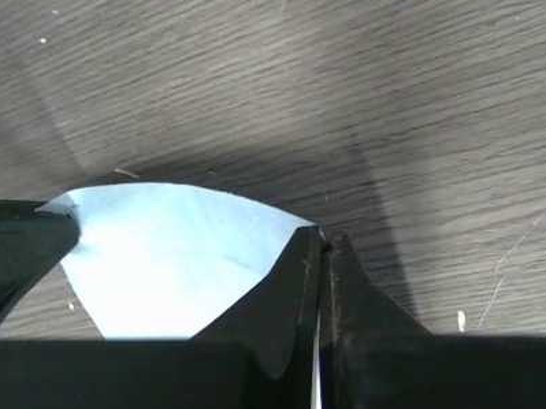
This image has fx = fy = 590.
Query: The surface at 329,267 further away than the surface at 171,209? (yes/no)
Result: No.
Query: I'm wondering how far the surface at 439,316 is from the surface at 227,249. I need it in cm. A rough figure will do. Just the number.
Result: 7
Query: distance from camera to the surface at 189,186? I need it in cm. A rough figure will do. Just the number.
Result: 20
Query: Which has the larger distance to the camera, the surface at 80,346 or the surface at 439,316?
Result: surface at 439,316
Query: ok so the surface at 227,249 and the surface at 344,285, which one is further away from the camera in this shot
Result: surface at 227,249
